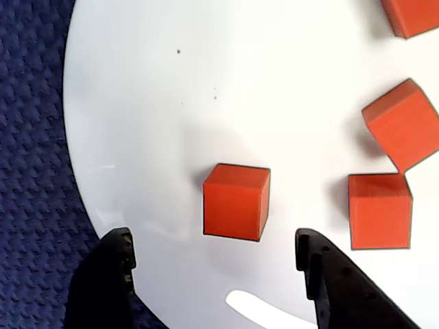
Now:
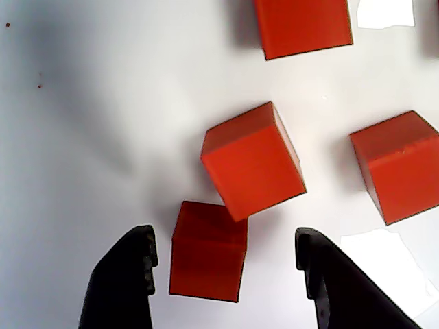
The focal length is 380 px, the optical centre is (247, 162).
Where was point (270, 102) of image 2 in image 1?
[410, 78]
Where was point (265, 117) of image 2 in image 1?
[409, 88]
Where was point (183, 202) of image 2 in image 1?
[349, 175]
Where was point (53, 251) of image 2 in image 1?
[219, 248]
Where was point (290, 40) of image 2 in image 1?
[417, 27]
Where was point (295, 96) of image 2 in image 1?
[423, 73]
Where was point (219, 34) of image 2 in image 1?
[358, 31]
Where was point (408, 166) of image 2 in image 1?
out of view
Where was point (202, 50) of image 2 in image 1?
[348, 45]
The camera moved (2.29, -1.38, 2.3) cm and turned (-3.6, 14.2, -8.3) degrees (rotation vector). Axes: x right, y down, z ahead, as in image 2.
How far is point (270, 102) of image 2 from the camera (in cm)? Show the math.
Match in image 1: (410, 78)
Lens distortion: too large to triangulate
Depth by eye: about 10.2 cm
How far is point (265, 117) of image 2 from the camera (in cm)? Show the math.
Match in image 1: (409, 88)
Lens distortion: too large to triangulate
Depth by eye: about 9.5 cm
